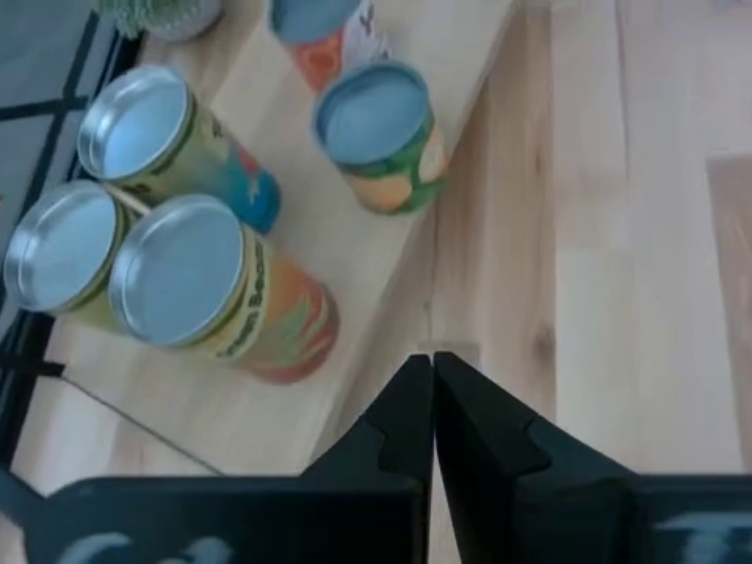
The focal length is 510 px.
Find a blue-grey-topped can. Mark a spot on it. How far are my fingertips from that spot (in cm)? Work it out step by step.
Where the fingertips would meet: at (429, 376), depth ≈ 11.0 cm
Blue-grey-topped can: at (379, 135), depth ≈ 25.8 cm
Ahead = object depth − fingertip depth = 25.8 − 11.0 = 14.8 cm
Right of the fingertips ≈ -1.1 cm
Down from the fingertips ≈ -9.7 cm
Total distance = √(ahead² + right² + down²) = √(14.8² + (-1.1)² + (-9.7)²) = 17.7 cm
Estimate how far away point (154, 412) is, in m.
0.31
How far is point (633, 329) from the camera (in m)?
0.28
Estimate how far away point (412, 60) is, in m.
0.34
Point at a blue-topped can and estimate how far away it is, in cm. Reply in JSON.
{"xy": [160, 149], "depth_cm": 24.3}
